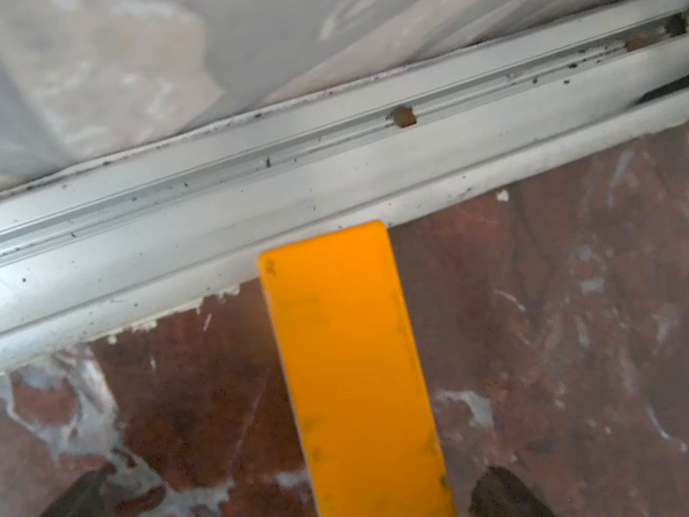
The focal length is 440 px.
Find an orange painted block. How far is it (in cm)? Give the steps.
Position in the image: (330, 278)
Opposite edges: (306, 460), (435, 428)
Size in pixels = √((435 − 306)² + (460 − 428)²) = 133 px
Real size ≈ 2.8 cm
Depth = focal length × real size ÷ size in pixels = 440 × 2.8 ÷ 133 = 9.3 cm
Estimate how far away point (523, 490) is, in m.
0.083
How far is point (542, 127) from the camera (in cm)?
16.3
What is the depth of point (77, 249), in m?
0.142
